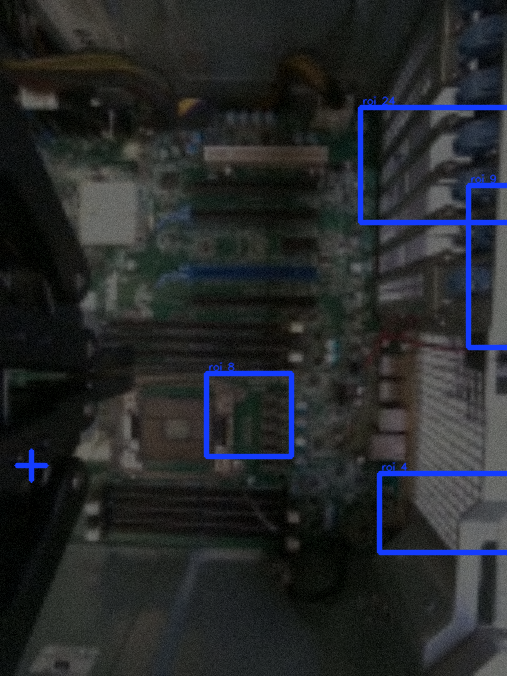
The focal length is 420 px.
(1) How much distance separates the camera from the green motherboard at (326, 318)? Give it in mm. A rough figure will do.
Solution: about 303 mm
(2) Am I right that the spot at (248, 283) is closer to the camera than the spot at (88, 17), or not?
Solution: no
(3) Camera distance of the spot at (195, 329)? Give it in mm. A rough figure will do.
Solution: about 304 mm
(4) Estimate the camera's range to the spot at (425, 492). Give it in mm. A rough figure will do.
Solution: about 249 mm
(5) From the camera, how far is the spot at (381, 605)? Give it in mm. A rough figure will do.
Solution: about 234 mm
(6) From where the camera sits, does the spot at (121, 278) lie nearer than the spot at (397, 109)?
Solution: no
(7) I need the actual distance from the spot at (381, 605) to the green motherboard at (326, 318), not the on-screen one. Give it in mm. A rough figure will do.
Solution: about 181 mm
